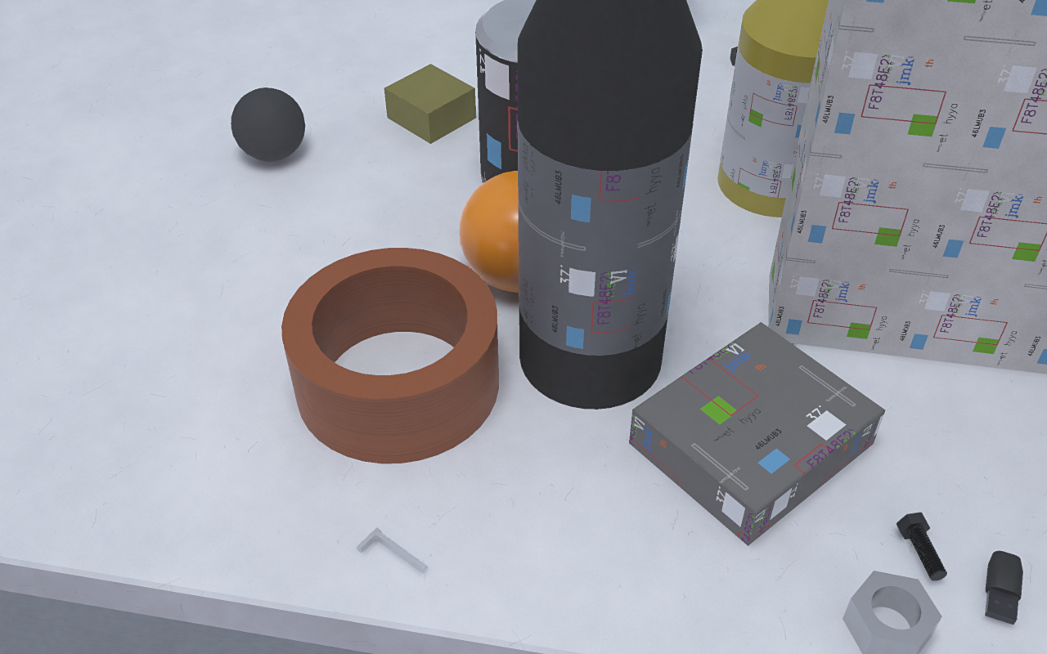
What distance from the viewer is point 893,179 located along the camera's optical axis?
0.495 metres

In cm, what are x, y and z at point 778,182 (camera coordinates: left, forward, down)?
(-15.1, 63.7, -8.6)

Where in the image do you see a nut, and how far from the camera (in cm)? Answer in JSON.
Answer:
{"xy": [898, 600], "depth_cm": 46.0}

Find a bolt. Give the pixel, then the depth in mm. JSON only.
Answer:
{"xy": [922, 544], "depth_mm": 479}

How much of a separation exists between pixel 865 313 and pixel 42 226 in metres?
0.481

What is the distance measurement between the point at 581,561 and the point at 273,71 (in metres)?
0.458

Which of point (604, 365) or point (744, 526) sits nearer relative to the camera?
point (744, 526)

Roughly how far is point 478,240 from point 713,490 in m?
0.183

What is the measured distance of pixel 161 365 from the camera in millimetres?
570

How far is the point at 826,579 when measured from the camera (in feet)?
1.565

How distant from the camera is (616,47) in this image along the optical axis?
0.409 metres

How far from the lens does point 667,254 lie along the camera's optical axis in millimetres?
494

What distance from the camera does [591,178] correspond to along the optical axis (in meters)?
0.445

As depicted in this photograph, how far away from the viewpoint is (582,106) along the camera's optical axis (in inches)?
16.59

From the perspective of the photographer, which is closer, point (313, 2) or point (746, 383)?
point (746, 383)

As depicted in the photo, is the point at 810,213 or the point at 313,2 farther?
the point at 313,2

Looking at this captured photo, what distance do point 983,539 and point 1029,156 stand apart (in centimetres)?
17.4

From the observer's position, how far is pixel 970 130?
1.544 feet

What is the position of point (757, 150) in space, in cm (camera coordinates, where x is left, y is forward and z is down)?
(-13.6, 62.9, -10.3)
